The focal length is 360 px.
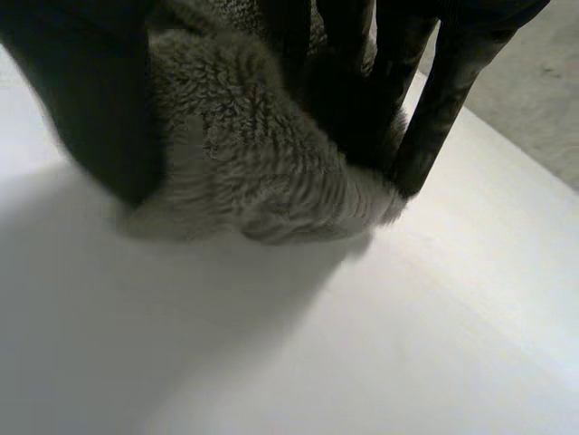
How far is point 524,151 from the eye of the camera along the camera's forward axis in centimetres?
60.7

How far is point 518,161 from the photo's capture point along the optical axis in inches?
21.75

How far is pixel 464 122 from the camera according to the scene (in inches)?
21.98

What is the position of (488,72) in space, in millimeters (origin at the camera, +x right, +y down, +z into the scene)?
(330, -233, 578)

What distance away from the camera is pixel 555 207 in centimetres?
50.8

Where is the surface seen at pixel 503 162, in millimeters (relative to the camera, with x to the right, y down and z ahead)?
(321, -77, 523)

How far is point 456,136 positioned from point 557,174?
0.786 ft

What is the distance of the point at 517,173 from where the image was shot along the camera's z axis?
1.715 feet

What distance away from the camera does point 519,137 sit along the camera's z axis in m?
0.601

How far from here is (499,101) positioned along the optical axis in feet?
1.938

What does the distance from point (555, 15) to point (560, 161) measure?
22.5 centimetres

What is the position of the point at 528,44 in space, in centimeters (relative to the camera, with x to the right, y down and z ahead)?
(37.3, -26.0, 54.2)

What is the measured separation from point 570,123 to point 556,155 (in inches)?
2.09

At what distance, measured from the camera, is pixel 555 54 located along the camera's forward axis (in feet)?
1.754

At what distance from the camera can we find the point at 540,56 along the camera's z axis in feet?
1.780
